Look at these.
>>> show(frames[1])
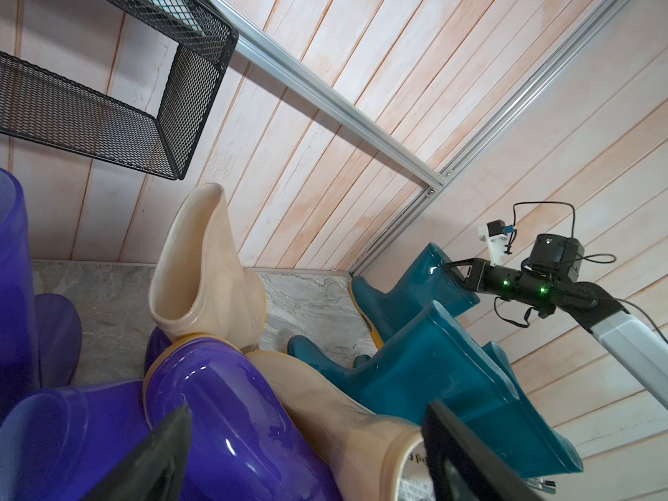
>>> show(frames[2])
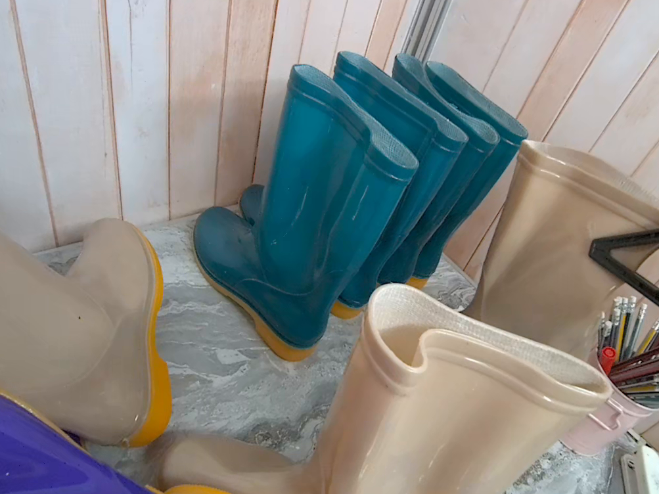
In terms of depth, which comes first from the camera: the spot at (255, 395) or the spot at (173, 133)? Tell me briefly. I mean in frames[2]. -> That would be the spot at (255, 395).
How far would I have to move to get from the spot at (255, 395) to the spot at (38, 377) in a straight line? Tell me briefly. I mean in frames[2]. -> Close to 21.2 centimetres.
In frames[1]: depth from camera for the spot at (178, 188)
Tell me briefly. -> Its depth is about 42.7 centimetres.
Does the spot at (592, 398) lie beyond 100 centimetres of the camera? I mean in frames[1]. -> no
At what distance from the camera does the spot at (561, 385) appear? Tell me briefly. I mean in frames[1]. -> Approximately 67.7 centimetres.
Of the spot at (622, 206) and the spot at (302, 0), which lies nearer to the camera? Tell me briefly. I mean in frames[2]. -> It looks like the spot at (622, 206) is nearer.
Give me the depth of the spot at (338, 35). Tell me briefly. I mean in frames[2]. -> About 66.1 centimetres.
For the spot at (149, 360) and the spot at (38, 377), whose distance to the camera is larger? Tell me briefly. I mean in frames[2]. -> That would be the spot at (149, 360).
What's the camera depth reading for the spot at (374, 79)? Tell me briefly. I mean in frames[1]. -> The depth is 49.9 centimetres.
